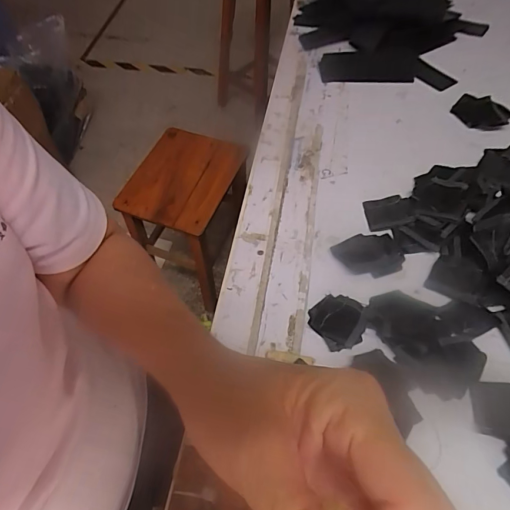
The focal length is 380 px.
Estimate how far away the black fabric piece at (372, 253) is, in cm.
45.7
